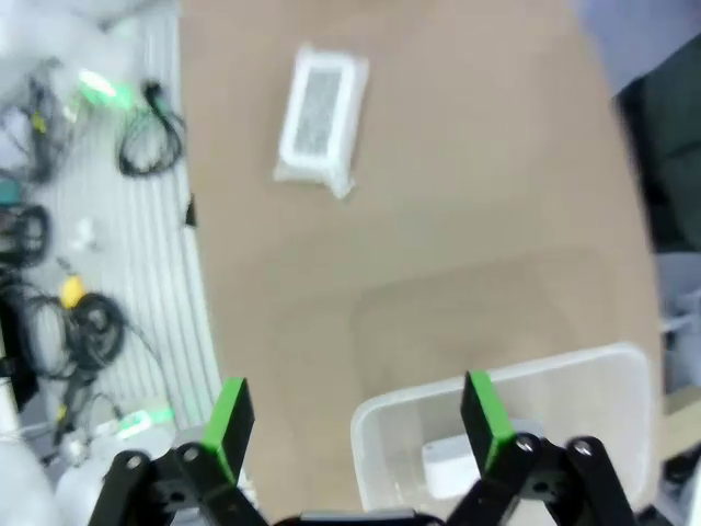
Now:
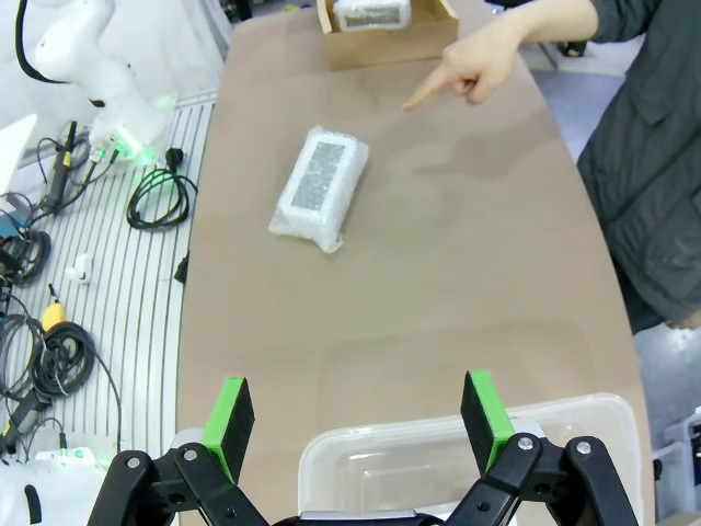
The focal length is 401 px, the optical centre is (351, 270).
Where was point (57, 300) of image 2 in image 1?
[71, 273]
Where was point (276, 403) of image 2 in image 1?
[315, 357]
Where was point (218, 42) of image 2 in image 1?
out of view
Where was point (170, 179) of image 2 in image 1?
[153, 118]
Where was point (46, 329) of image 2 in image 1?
[69, 306]
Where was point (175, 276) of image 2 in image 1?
[185, 224]
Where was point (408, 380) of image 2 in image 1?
[440, 320]
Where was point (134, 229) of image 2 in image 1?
[127, 179]
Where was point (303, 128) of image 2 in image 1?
[290, 45]
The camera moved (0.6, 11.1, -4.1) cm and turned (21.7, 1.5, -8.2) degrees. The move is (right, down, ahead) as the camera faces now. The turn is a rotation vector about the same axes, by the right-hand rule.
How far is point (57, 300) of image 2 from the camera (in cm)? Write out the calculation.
In image 1: (71, 273)
Lens distortion: too large to triangulate
Depth ≈ 68.8 cm
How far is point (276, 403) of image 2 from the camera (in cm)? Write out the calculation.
In image 1: (315, 357)
Lens distortion: too large to triangulate
Depth ≈ 45.1 cm
